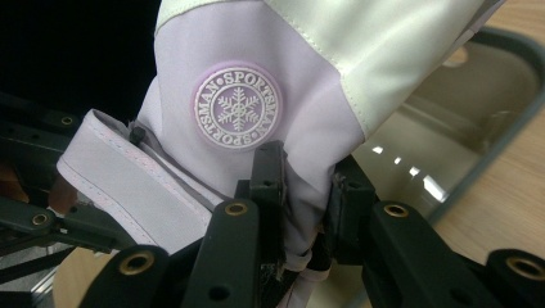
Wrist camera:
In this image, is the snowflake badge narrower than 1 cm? no
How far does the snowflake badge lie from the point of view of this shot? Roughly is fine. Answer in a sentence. The snowflake badge appears at a camera distance of 8 cm.
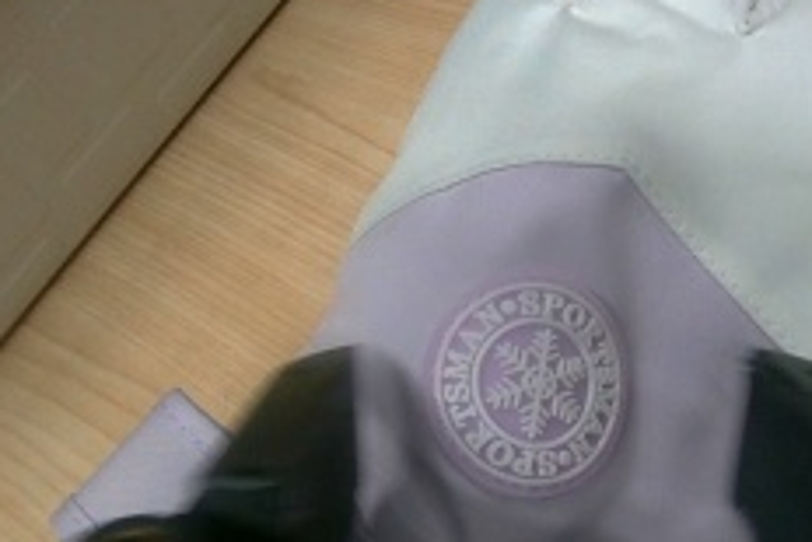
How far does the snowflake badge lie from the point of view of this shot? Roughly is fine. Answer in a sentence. The snowflake badge appears at a camera distance of 10 cm.
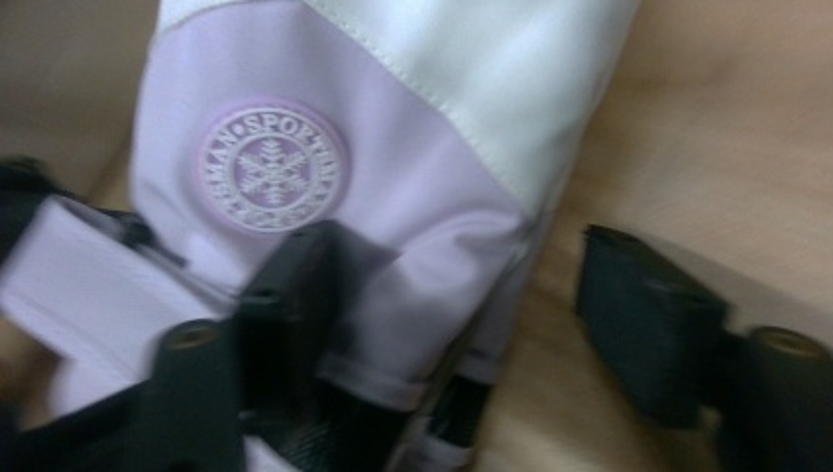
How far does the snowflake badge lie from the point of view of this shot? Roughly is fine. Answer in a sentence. The snowflake badge appears at a camera distance of 10 cm.
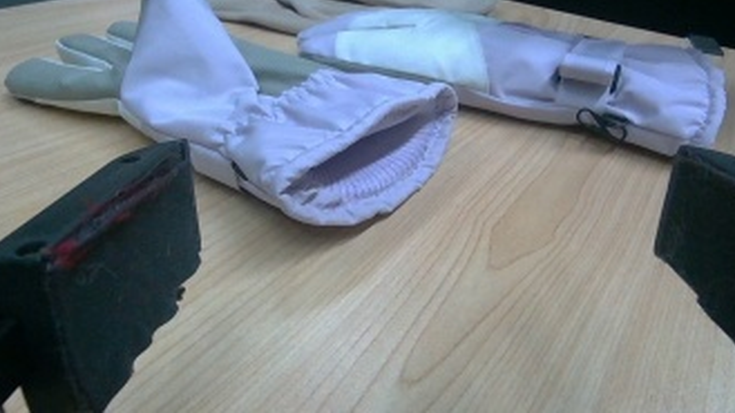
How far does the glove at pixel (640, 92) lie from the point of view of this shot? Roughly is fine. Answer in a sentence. The glove at pixel (640, 92) appears at a camera distance of 24 cm.
